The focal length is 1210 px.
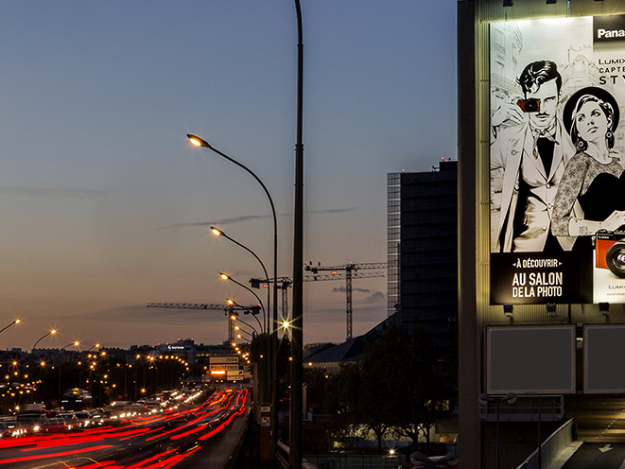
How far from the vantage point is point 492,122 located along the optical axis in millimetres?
56707

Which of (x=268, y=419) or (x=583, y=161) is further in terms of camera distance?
(x=583, y=161)

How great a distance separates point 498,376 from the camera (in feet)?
184

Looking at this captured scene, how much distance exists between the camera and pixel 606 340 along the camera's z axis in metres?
55.6

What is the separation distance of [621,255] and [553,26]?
10.7 m

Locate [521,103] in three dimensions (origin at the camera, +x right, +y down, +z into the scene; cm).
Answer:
(952, -599, 5605)

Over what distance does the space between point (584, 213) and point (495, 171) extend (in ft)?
14.5

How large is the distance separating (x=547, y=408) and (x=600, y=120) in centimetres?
1349

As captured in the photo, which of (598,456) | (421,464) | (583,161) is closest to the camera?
(421,464)

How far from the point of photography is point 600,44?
54.6 meters

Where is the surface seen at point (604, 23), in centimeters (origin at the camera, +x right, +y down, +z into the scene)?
(1291, -937, 5457)

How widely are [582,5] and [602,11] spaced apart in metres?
0.96

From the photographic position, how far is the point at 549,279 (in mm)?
55538

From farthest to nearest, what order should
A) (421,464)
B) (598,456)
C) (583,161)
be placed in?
1. (583,161)
2. (598,456)
3. (421,464)

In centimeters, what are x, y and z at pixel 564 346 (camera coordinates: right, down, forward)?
(1145, 510, 5591)

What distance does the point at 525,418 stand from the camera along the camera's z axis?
56.2m

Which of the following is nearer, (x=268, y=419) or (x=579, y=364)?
(x=268, y=419)

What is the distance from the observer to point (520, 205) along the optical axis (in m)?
55.9

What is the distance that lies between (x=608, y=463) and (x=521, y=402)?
47.2 feet

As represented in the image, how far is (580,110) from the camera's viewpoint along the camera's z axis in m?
55.0

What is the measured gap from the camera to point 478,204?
5742 cm

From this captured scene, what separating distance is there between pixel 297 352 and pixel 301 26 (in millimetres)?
6682

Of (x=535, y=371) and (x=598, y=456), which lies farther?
(x=535, y=371)
